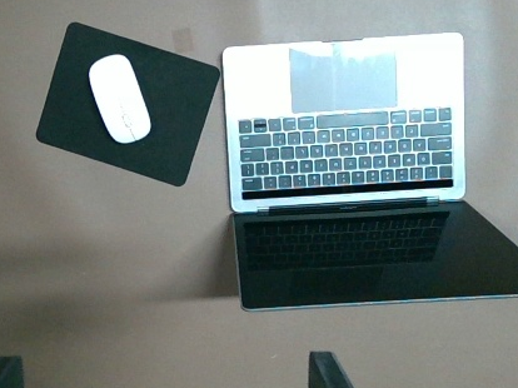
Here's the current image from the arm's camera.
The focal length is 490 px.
The arm nudges the laptop directly toward the white mouse. In which image direction does the laptop move, left or right?

left

If sunlight bounced off a mirror at the laptop and landed on the white mouse, which way in the frame would the reflected light travel, right or left?

left

